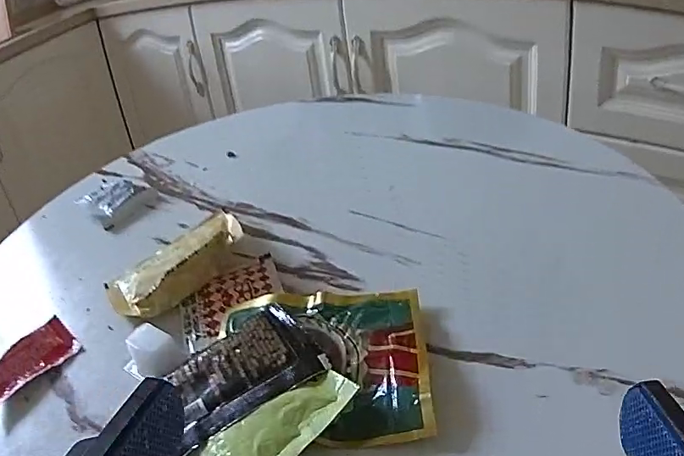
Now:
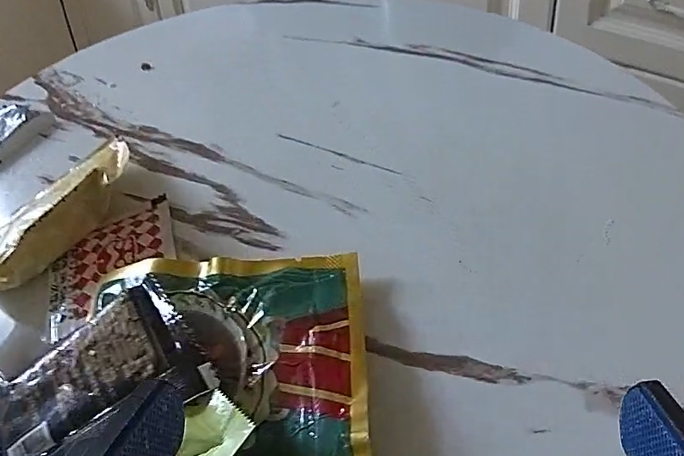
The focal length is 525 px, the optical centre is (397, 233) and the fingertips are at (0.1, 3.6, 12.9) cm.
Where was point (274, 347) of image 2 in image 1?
[364, 348]
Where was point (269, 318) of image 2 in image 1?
[360, 330]
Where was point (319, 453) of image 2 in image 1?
[398, 408]
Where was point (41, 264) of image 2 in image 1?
[175, 300]
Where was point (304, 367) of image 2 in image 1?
[386, 357]
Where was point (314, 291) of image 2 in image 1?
[389, 312]
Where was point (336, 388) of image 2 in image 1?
[408, 369]
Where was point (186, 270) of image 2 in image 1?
[297, 302]
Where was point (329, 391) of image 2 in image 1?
[404, 370]
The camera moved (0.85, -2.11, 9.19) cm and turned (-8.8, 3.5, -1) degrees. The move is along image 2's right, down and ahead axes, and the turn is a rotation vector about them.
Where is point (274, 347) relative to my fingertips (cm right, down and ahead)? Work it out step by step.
Match in image 1: (364, 348)
Lens distortion: small
Without the rotation = (364, 348) rotated by (8.8, -3.5, 1) degrees = (331, 265)
Parallax in y = 265 - 347 = -82 px
Pixels from centre = 265 - 233 = 32 px
Depth = (focal length * move down - pixels from centre * move ahead) / parallax = (525 * (-2.11) - 32 * 9.19) / (-82) = (-1107.75 - 294.08) / (-82) = -1401.83 / (-82) = 17.1 cm
Right of the camera: about -4.2 cm
Down from the camera: about 3.9 cm
From the fingertips = (right, down, depth) - fingertips = (-4.2, 3.9, 17.1) - (0.1, 3.6, 12.9) = (-4.3, 0.3, 4.2) cm
If I closed now, would that point be between the fingertips? no
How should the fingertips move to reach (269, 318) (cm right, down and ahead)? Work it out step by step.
Match in image 1: (360, 330)
Lens distortion: small
Without the rotation = (360, 330) rotated by (8.8, -3.5, 1) degrees = (327, 248)
Parallax in y = 248 - 318 = -70 px
Pixels from centre = 248 - 233 = 15 px
Depth = (focal length * move down - pixels from centre * move ahead) / parallax = (525 * (-2.11) - 15 * 9.19) / (-70) = (-1107.75 - 137.85) / (-70) = -1245.6 / (-70) = 17.8 cm
Right of the camera: about -4.5 cm
Down from the camera: about 3.0 cm
From the fingertips = (right, down, depth) - fingertips = (-4.5, 3.0, 17.8) - (0.1, 3.6, 12.9) = (-4.6, -0.6, 4.9) cm
If I closed now, would that point be between the fingertips? no
